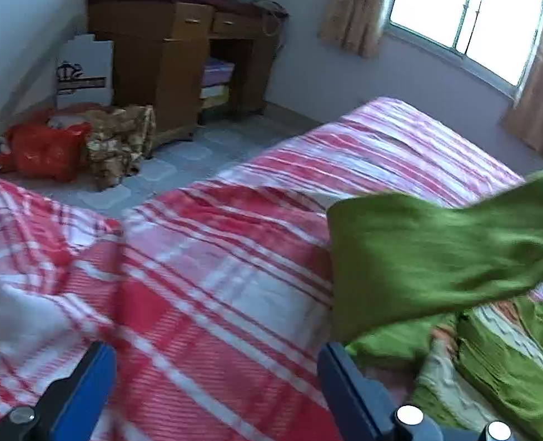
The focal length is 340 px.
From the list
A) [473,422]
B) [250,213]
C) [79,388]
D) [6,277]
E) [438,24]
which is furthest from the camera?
[438,24]

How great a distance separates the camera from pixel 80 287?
188 mm

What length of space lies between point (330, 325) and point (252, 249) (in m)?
0.085

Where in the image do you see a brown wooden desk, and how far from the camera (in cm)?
(168,47), 127.7 cm

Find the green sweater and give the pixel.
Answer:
(541,380)

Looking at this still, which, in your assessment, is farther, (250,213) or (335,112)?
(335,112)

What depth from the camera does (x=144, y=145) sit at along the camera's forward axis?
1413 millimetres

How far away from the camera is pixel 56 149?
1166 mm

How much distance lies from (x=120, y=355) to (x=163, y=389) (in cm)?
2.9

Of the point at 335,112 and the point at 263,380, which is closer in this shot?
the point at 263,380

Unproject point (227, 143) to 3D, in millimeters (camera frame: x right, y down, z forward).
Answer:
(-234, -430, 1852)

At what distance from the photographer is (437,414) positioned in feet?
0.578

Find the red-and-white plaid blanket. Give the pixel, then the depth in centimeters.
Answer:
(168, 302), 19.8 centimeters

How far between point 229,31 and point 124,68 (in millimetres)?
588

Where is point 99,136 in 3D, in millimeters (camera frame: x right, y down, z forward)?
(-687, -364, 1239)

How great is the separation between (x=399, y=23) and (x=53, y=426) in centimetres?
242.4

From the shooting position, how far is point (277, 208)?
32.1 centimetres

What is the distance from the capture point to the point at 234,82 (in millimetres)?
2029

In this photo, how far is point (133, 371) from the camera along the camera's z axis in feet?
0.489

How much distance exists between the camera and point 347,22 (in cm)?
182.8
